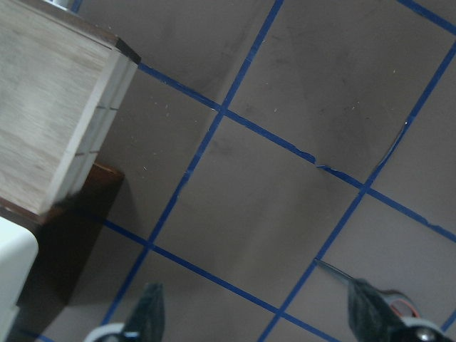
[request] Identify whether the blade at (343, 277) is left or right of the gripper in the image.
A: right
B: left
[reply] A
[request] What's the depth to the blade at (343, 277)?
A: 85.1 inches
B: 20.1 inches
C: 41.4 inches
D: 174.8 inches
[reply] B
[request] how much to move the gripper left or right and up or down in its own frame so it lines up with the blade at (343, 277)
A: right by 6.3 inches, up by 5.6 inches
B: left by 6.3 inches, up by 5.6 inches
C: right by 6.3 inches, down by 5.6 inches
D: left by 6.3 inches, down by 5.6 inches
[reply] C
